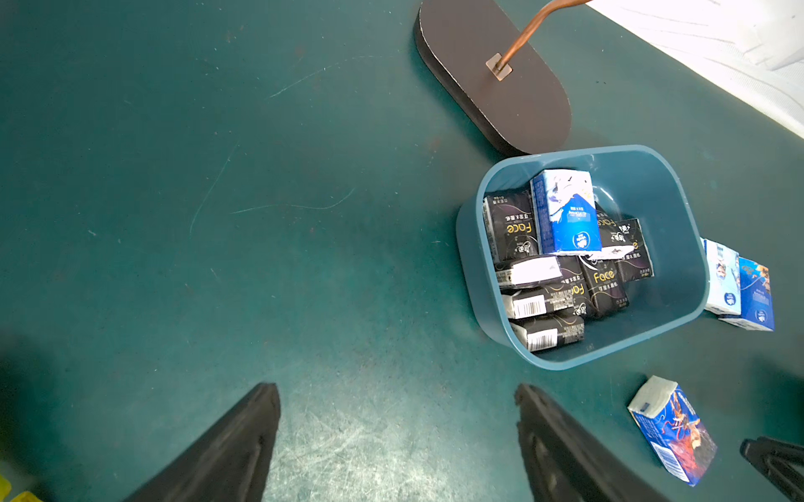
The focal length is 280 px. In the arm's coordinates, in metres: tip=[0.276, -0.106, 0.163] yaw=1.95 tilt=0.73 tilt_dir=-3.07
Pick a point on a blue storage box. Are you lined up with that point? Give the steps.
Blue storage box: pixel (635, 180)
Where the gripper would land if lowered vertically: (353, 348)
Gap right in the image ≈ 0.289 m
Gap up in the image ≈ 0.155 m
Image right, in the arm's axes = (cos(yaw), sin(yaw)) = (cos(1.95), sin(1.95)) = (-0.370, 0.929)
Image up, in the arm's axes = (-sin(yaw), cos(yaw)) = (-0.929, -0.370)
Move = gap right × image right + gap up × image up = 0.289 × (-0.370, 0.929) + 0.155 × (-0.929, -0.370) = (-0.251, 0.211) m
Target = tip + move = (0.276, -0.106) + (-0.251, 0.211) = (0.025, 0.105) m
Distance to move = √((-0.251)² + 0.211²) = 0.328 m
Lined up (within 0.02 m)? 0.328 ≥ 0.02, so no
